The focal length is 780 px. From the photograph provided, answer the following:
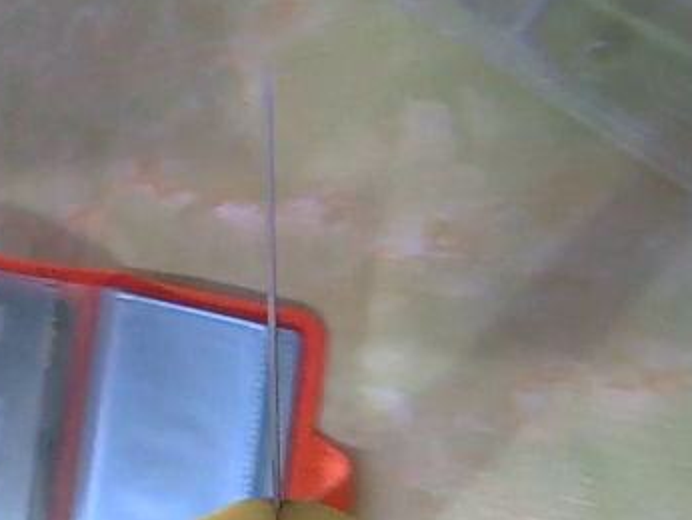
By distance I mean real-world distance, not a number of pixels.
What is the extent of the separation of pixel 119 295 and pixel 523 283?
0.114 metres

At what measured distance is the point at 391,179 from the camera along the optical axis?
192 mm

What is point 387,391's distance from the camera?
0.190 m

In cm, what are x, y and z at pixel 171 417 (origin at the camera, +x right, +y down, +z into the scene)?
(-4.8, 4.3, 21.0)

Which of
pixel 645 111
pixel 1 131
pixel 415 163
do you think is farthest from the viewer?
pixel 1 131

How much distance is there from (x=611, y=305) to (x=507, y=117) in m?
0.047

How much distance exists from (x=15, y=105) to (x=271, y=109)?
0.112 meters

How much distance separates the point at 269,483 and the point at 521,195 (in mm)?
93

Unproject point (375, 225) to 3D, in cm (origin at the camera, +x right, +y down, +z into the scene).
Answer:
(0.7, -0.9, 19.3)

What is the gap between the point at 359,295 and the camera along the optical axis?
19.5 cm

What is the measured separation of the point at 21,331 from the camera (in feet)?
0.747

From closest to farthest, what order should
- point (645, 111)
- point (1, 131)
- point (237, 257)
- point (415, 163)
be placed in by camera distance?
1. point (645, 111)
2. point (415, 163)
3. point (237, 257)
4. point (1, 131)

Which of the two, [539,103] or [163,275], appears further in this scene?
[163,275]

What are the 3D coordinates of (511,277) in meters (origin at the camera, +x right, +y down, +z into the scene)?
(0.036, 0.004, 0.176)

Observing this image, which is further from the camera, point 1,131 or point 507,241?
point 1,131

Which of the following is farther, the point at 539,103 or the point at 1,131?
the point at 1,131

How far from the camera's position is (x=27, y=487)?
0.745ft

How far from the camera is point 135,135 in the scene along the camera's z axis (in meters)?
0.234

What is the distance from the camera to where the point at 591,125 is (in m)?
0.169

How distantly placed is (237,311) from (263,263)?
15 mm

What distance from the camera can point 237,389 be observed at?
201 mm

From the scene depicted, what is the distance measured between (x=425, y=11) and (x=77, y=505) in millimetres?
169

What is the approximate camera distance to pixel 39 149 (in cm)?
25.7
